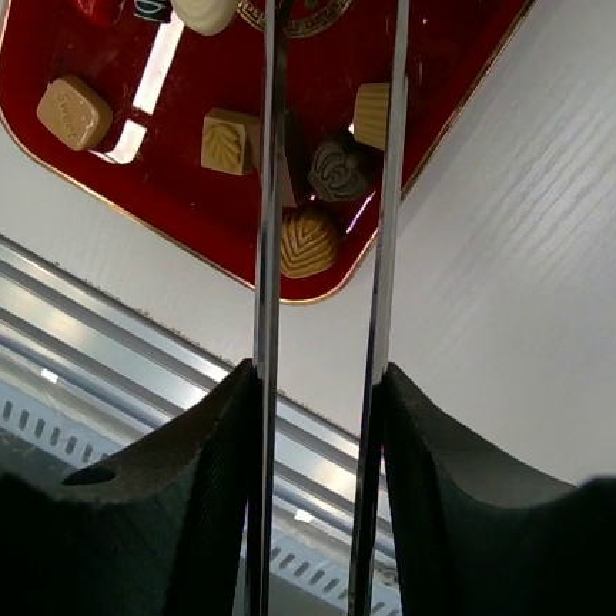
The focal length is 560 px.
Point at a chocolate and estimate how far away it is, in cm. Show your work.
Pixel: (341, 176)
Opposite edges: (318, 147), (365, 195)
Size in pixels = √((365 − 318)² + (195 − 147)²) = 67 px
Real size ≈ 2.6 cm
Distance from the camera = focal length × real size ÷ size in pixels = 560 × 2.6 ÷ 67 = 21.7 cm
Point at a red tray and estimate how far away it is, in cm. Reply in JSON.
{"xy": [466, 12], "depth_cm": 19.6}
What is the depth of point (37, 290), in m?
0.293
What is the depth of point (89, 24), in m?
0.221
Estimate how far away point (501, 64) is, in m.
0.205
